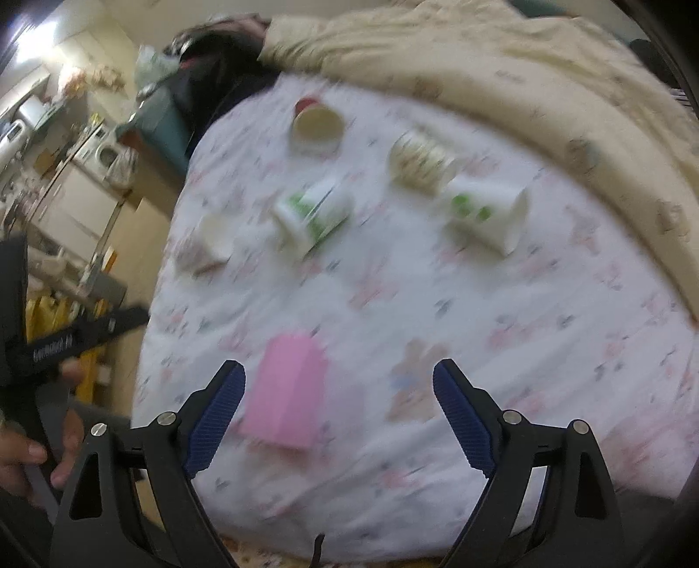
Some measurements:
Between the point at (371, 360) and the point at (168, 164), how far is it, in centimetres? Number only.

59.9

Give the depth of the point at (364, 435) relative to the camera. Use centimetres. Number only.

21.5

What's the camera's distance to the point at (168, 164), in centimetres? Number only.

48.0

If you stretched a string from the point at (437, 503) straight to the point at (484, 376), how long would it be, in centimetres? Number only.

11.9

